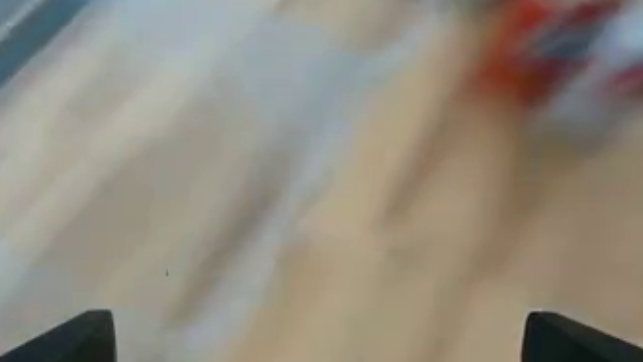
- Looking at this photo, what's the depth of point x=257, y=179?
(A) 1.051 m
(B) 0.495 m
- B
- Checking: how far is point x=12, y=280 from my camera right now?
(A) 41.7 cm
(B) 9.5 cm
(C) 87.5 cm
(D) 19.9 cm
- A
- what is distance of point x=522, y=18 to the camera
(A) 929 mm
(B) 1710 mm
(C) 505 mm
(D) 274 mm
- C
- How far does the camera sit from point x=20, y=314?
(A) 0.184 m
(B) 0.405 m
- B
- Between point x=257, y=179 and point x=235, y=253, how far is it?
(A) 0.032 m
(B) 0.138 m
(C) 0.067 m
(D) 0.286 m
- C
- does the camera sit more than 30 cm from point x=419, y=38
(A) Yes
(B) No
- A
